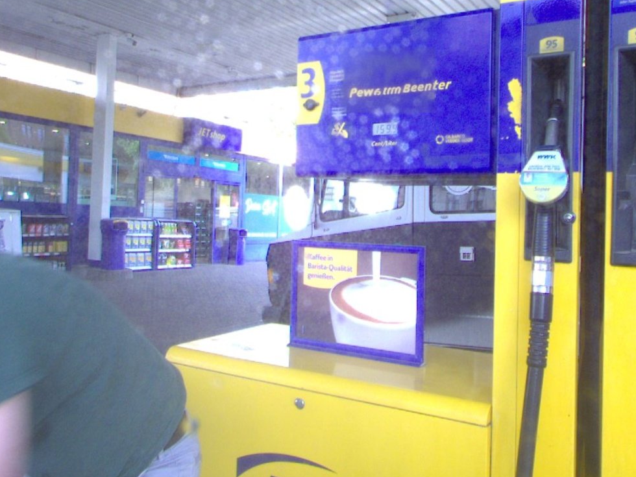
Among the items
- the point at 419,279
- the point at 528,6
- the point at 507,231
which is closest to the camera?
the point at 528,6

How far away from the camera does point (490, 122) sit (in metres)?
1.44

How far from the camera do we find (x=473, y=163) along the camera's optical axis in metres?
1.26

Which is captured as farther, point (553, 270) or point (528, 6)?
point (553, 270)

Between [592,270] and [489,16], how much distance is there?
4.13 meters

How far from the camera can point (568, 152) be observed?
1.26m

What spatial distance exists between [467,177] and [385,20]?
387 millimetres

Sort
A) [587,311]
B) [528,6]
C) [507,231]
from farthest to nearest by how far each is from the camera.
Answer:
[587,311], [507,231], [528,6]

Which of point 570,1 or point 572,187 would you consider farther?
point 572,187

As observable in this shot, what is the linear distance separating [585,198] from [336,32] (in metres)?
0.62

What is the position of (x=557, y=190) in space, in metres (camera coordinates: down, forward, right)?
(-0.09, 1.23, 0.46)

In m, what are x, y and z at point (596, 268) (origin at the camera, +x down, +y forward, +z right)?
(0.20, 4.88, 2.11)

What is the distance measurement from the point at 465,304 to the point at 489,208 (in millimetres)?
4134

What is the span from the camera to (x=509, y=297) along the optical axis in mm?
5273

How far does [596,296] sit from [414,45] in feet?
13.6

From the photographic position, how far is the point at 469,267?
538cm

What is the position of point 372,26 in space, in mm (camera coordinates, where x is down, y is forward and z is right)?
(-477, 1466, 138)

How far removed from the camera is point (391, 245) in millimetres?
5724

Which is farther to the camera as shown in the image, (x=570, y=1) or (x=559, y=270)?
(x=559, y=270)

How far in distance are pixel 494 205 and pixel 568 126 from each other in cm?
20

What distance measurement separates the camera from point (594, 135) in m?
1.33

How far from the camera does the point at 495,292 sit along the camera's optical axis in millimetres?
5319

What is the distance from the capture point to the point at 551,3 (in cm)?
114
